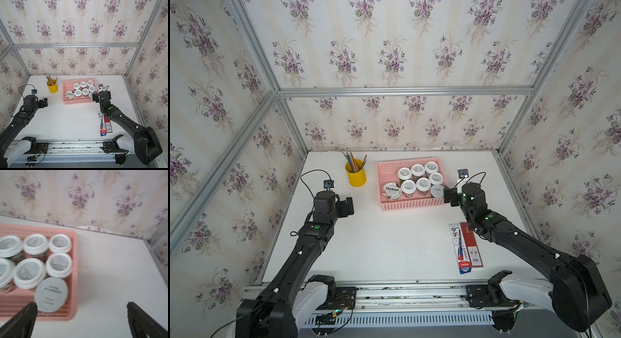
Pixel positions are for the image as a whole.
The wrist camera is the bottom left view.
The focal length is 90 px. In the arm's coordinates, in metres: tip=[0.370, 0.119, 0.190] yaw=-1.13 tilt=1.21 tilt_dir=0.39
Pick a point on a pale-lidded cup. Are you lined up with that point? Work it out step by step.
Pale-lidded cup: at (51, 293)
Spot straight below the gripper: (69, 329)
Gap right in the picture: about -0.049 m
Gap up in the picture: about 0.054 m
Picture right, in the arm's axes = (cos(yaw), sin(yaw)) = (cos(-1.13), sin(-1.13)) = (0.427, -0.904)
Picture up, in the arm's axes = (-sin(yaw), cos(yaw)) = (0.904, 0.427)
Move = gap right * picture right + gap up * picture up = -0.049 * (0.427, -0.904) + 0.054 * (0.904, 0.427) = (0.028, 0.067) m
Target = tip + move = (0.370, 0.119) + (0.028, 0.067) = (0.398, 0.186) m
Length of the move = sqrt(0.028^2 + 0.067^2) = 0.073 m
Lined up (within 0.02 m)? 0.073 >= 0.02, so no
